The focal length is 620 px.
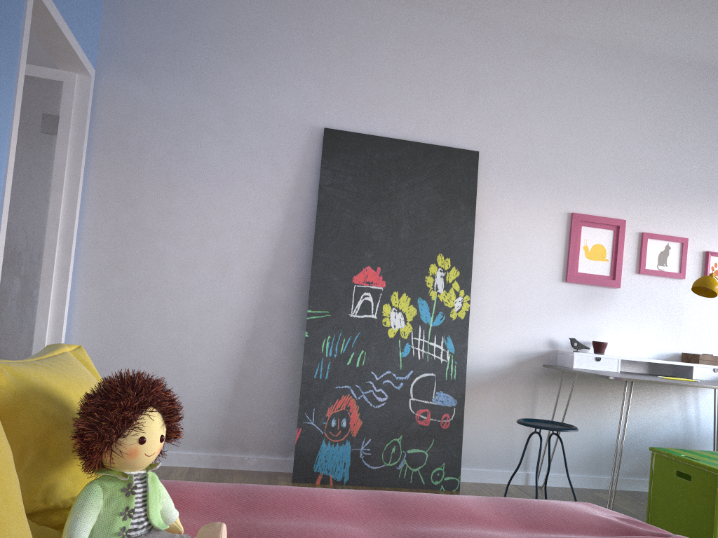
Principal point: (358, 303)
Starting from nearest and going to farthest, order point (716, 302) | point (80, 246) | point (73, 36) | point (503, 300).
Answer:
point (73, 36), point (80, 246), point (503, 300), point (716, 302)

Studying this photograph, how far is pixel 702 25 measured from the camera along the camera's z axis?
3325mm

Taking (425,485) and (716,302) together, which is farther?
(716,302)

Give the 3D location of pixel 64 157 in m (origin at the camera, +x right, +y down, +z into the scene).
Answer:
(-1.55, -0.77, 3.28)

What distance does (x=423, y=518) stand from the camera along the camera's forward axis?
4.68ft

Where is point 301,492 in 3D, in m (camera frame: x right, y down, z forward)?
(-0.14, 0.46, 1.50)

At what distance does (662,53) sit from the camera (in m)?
3.98

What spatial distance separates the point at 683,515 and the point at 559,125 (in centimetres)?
237

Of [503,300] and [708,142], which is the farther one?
[708,142]

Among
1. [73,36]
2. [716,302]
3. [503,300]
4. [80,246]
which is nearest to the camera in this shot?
[73,36]

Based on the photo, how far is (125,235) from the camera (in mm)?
3442

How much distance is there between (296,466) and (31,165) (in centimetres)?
212

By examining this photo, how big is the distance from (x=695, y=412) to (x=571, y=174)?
1.76 metres

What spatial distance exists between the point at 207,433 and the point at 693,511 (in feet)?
8.13

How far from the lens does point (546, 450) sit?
3875 millimetres

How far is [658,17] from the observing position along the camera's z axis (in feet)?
10.8

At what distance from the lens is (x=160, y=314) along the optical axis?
3470mm

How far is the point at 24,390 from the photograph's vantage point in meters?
0.98

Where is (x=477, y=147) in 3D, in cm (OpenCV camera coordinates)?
(73, -96, 382)

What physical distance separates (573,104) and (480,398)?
6.41 ft

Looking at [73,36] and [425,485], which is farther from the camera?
[425,485]

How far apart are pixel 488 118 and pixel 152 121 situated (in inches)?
78.5

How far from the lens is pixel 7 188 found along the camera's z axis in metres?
2.36
